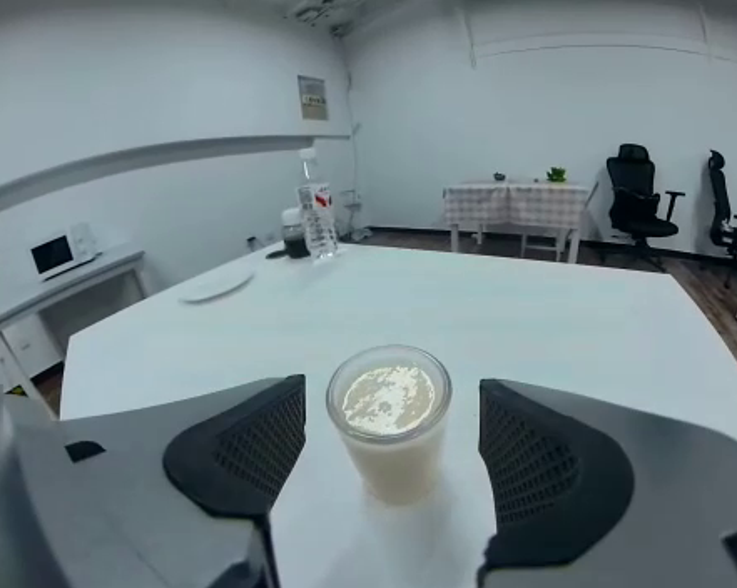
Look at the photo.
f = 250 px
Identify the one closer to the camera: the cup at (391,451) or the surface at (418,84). Depth-wise, of the cup at (391,451) and the surface at (418,84), the nearer is the cup at (391,451).
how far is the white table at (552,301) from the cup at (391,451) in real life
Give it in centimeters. Measured point to point, the cup at (391,451) and the white table at (552,301) are 28.5 cm apart.
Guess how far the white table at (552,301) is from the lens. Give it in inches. The distance between the lens and the white table at (552,301) is 10.6 in.
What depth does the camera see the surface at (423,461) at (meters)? Looking through the camera, the surface at (423,461) is about 0.104 m away.
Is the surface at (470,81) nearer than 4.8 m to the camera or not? Yep
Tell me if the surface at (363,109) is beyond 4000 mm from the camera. Nope
